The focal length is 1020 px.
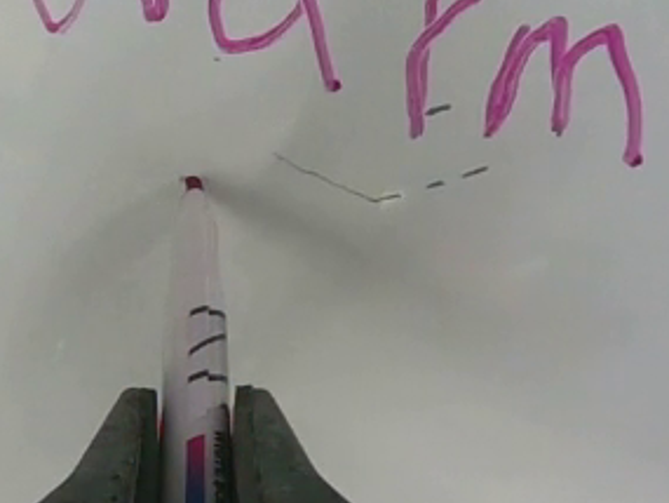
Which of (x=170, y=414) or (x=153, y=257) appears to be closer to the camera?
(x=170, y=414)

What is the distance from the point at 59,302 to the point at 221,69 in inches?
2.55

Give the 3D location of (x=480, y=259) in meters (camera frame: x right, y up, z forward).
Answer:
(0.028, -0.002, 0.205)

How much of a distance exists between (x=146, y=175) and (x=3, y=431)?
8.1 centimetres

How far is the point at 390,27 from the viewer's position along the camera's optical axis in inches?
7.26

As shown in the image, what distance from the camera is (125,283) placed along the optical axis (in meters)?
0.21

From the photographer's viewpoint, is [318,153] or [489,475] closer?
[318,153]

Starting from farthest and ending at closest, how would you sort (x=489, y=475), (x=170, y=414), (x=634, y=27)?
(x=489, y=475)
(x=634, y=27)
(x=170, y=414)

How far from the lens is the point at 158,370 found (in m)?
0.23

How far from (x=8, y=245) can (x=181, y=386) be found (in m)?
0.09

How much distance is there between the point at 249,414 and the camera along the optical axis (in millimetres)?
127

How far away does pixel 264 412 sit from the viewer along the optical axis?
130mm

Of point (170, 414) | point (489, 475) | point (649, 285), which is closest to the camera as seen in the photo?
point (170, 414)

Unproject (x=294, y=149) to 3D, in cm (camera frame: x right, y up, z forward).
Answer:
(-0.8, 1.9, 19.6)

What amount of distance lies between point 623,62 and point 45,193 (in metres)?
0.11

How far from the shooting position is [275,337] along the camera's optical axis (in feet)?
0.71

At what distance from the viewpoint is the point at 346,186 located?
0.20 m

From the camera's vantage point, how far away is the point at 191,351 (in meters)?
0.15

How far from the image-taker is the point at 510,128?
0.19 meters

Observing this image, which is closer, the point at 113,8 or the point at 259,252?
the point at 113,8

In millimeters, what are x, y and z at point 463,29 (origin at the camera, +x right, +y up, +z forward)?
(22, 39, 184)

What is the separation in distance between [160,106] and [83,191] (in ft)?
0.08

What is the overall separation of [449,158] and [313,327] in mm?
46
